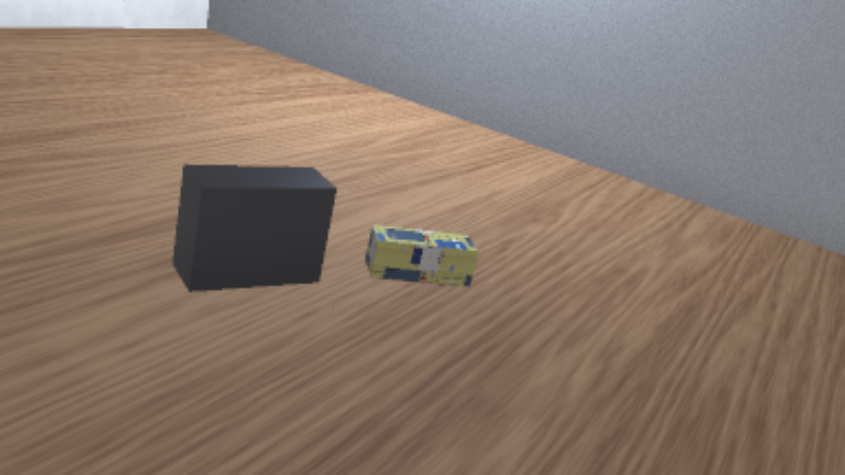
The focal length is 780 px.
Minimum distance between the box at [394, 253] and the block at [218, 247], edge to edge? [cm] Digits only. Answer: 4
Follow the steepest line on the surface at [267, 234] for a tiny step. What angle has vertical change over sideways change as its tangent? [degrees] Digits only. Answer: 90
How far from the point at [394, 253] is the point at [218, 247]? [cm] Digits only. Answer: 12
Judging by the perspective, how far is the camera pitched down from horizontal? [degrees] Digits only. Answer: 22
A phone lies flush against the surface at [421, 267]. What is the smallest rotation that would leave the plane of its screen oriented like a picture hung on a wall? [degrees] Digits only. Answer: 0
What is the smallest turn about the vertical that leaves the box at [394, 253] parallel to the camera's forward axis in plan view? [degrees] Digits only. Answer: 72
